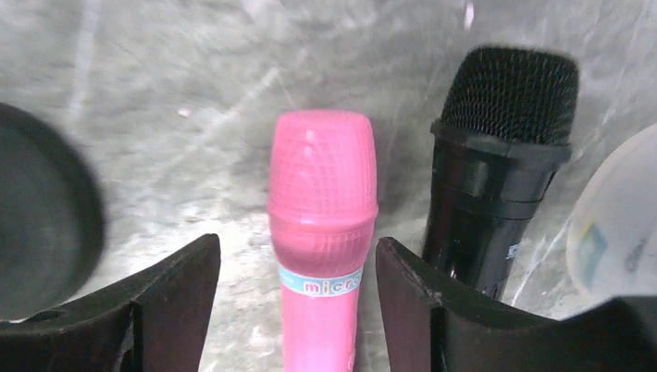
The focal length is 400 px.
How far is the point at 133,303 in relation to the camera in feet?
0.266

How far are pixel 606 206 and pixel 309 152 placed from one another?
136mm

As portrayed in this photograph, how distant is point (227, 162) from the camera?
0.608ft

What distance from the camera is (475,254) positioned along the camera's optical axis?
0.155 meters

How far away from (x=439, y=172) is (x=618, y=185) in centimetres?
8.5

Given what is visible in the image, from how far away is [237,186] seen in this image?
0.618ft

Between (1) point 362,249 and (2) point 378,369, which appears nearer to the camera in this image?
(1) point 362,249

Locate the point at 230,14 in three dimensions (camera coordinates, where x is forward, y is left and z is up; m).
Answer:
(0.169, 0.042, 0.073)

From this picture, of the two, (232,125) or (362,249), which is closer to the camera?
(362,249)

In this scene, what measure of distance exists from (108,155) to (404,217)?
14.3cm

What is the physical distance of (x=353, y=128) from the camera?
0.482ft

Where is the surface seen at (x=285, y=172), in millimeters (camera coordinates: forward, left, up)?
(146, 16, 5)

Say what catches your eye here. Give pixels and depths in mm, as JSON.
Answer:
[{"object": "black microphone", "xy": [502, 149], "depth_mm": 134}, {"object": "pink microphone", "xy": [321, 204], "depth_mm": 143}]

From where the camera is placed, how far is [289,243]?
14.9 cm

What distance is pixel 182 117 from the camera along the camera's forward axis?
0.180 metres

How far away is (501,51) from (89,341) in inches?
5.63

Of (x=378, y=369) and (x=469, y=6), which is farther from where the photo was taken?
(x=378, y=369)

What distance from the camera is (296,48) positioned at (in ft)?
0.566
